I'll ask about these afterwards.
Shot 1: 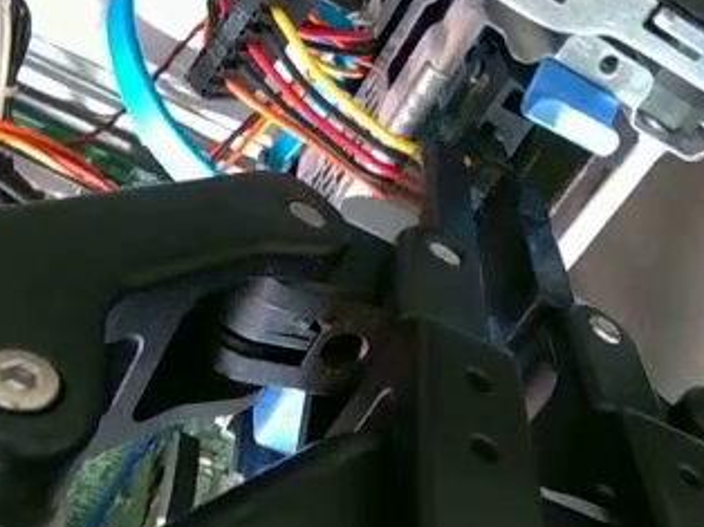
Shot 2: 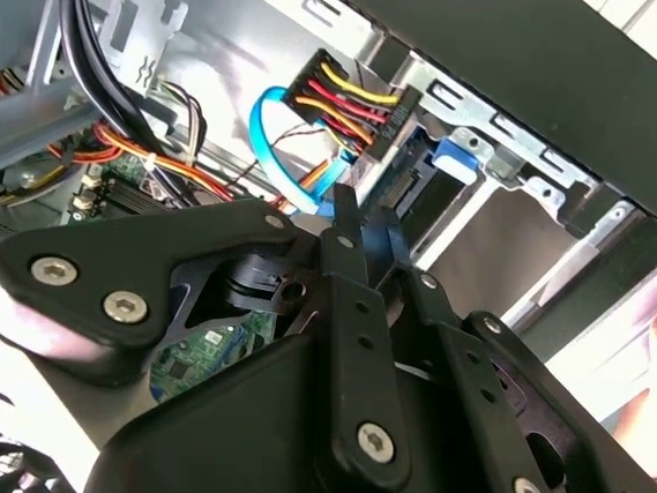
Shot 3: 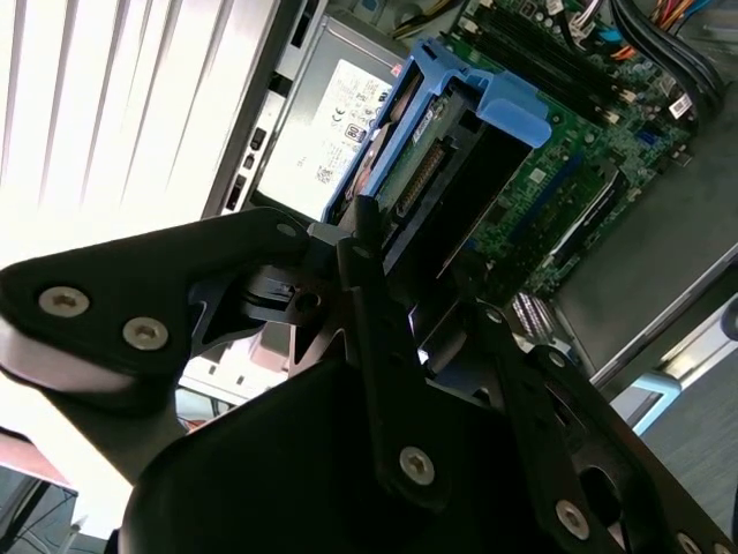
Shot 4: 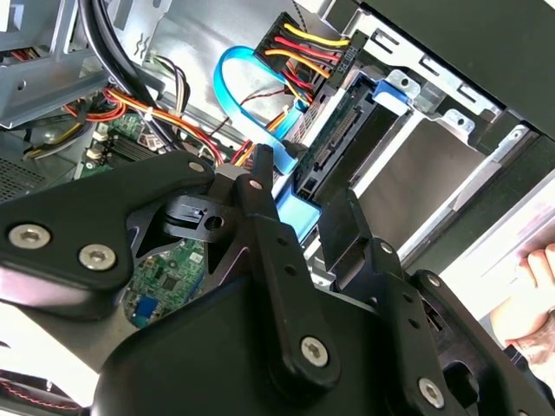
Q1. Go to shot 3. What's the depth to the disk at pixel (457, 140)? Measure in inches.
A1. 4.8 inches

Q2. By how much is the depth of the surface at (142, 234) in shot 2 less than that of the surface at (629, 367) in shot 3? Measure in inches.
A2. 10.9 inches

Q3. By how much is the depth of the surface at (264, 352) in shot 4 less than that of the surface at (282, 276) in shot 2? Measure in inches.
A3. 1.7 inches

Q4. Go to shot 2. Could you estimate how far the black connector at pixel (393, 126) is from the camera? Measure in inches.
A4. 5.4 inches

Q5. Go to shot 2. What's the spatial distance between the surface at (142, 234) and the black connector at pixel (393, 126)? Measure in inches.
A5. 3.2 inches

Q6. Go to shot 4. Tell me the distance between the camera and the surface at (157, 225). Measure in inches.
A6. 4.1 inches

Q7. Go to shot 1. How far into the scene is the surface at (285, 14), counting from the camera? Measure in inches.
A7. 5.9 inches

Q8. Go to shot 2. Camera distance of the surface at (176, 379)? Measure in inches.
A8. 16.8 inches

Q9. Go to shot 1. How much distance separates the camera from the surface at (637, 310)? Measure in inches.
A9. 9.5 inches

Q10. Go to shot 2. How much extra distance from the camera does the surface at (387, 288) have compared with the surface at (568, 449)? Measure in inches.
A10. 1.4 inches

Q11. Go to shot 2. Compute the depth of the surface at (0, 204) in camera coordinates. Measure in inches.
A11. 13.0 inches

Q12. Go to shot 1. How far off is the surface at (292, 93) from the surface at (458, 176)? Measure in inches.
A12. 1.2 inches

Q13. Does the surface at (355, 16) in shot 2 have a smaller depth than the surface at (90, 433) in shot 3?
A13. nope

